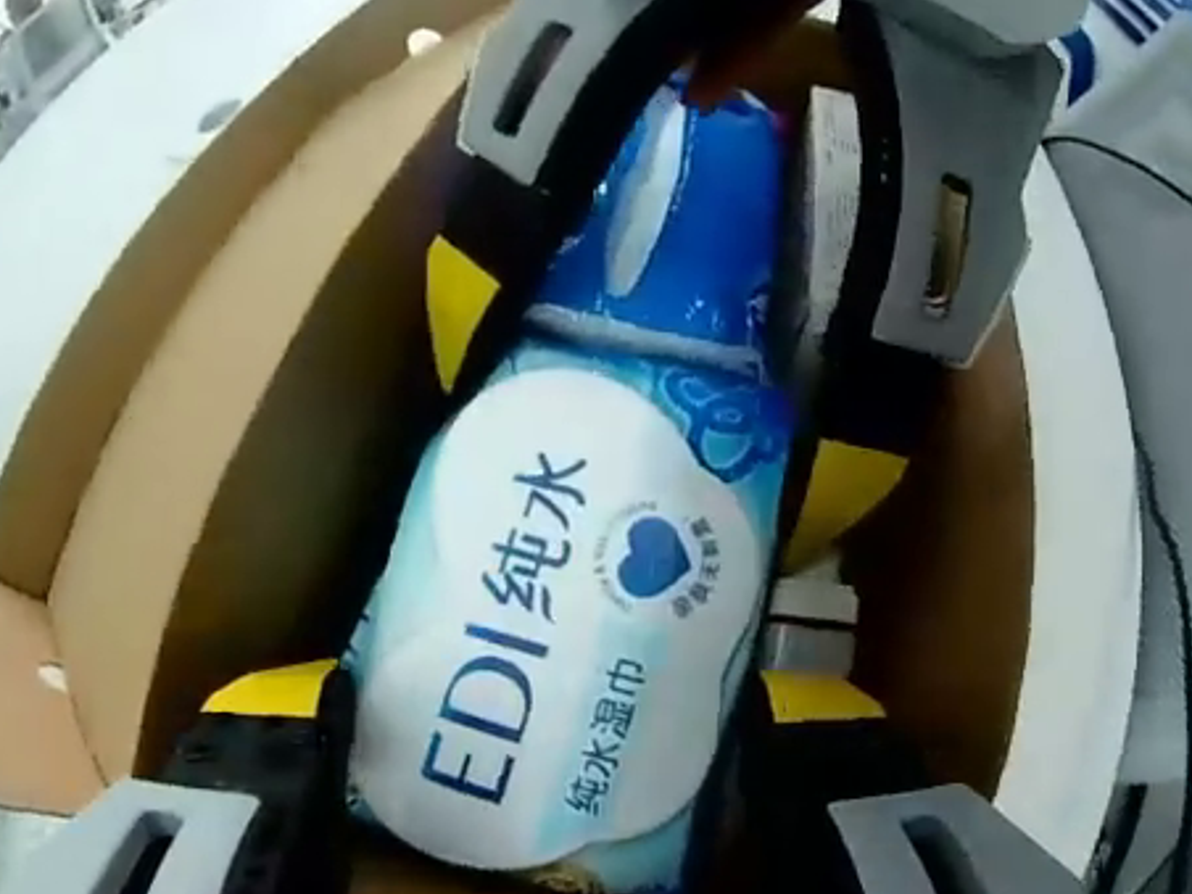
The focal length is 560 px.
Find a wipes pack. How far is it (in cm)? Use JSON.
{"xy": [552, 644], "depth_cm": 10.3}
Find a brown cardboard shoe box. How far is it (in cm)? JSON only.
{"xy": [196, 470], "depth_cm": 10.6}
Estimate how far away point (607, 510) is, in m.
0.112
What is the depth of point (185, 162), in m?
0.295
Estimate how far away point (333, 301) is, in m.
0.114
